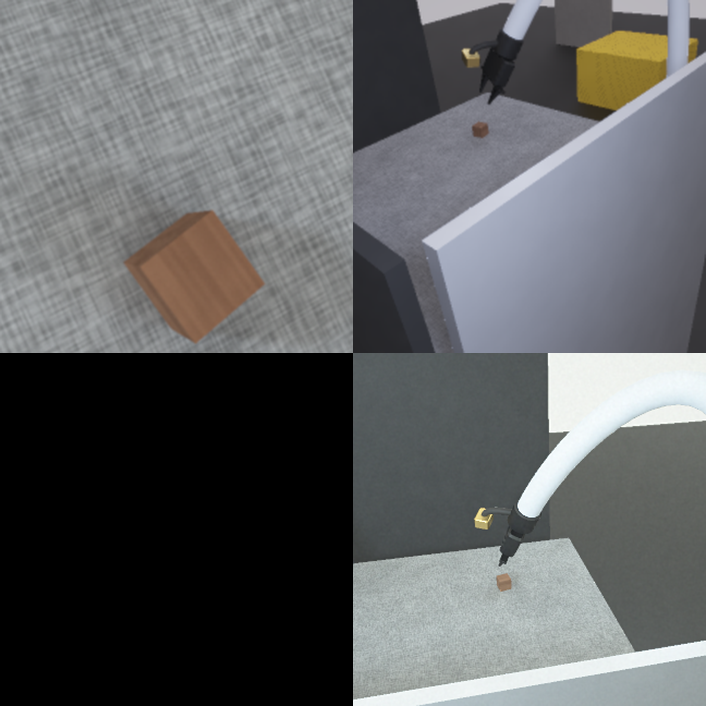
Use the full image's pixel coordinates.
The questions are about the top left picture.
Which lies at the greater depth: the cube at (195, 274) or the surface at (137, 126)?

surface at (137, 126)

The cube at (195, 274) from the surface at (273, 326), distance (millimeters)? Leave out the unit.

53

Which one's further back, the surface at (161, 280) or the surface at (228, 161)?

surface at (228, 161)

